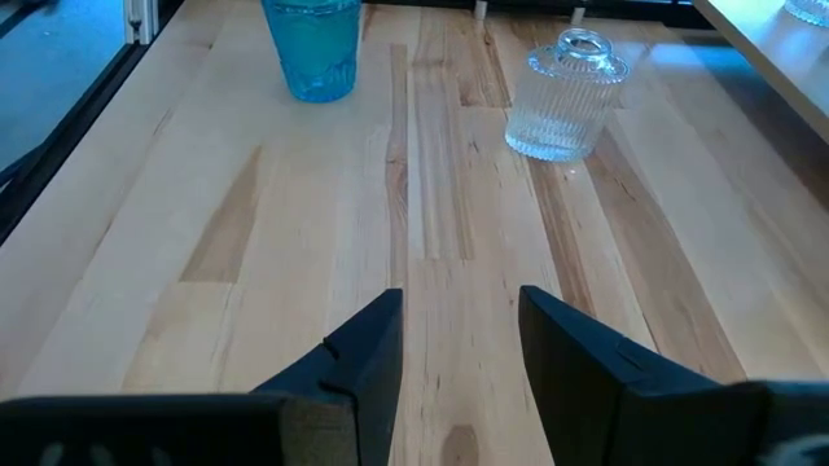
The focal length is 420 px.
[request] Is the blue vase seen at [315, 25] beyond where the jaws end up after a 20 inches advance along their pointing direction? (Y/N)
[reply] N
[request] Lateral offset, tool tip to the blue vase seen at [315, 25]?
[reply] left 8.4 centimeters
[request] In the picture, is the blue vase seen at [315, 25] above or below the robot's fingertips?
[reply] above
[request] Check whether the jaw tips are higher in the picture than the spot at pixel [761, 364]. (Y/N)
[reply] Y
